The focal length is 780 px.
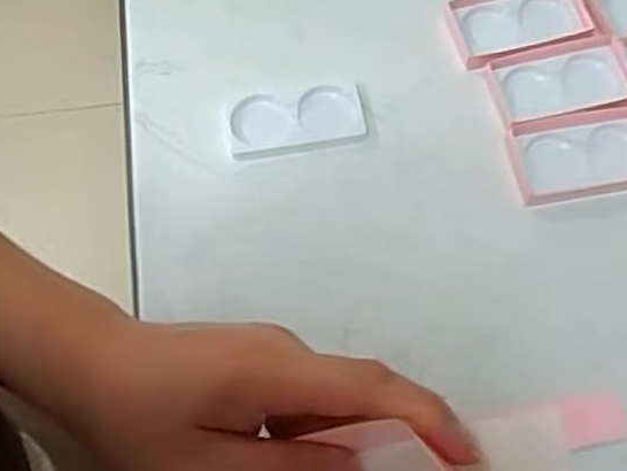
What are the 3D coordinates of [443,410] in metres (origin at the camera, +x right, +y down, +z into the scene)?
(0.047, 0.062, 0.280)

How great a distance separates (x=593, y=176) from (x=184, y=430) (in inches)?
22.76

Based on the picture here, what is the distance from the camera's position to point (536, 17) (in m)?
0.82

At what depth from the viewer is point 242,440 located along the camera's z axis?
0.30 metres

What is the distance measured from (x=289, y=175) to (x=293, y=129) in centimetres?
4.7

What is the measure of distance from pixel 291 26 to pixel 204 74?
10.6 centimetres

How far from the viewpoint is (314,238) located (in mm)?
770

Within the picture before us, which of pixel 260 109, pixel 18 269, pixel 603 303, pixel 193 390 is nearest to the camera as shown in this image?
pixel 193 390

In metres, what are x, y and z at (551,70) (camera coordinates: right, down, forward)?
(0.250, -0.173, 0.801)

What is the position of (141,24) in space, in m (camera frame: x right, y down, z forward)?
(-0.183, -0.226, 0.842)

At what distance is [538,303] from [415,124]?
8.43 inches

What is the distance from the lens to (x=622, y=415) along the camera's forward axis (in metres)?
0.67

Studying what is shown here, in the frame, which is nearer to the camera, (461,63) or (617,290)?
(617,290)

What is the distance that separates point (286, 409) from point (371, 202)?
0.48 meters

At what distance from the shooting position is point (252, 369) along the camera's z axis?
30.0cm

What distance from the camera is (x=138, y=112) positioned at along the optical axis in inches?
31.79

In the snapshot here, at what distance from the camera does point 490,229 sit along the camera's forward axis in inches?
29.44

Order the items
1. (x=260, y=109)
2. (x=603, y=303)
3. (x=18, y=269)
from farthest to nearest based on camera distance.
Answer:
(x=260, y=109) > (x=603, y=303) > (x=18, y=269)

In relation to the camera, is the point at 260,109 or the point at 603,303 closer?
the point at 603,303

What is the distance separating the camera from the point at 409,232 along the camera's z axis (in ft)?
2.48

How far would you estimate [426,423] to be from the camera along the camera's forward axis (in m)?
0.28

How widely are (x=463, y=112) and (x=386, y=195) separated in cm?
12.2

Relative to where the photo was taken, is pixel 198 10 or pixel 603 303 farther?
pixel 198 10
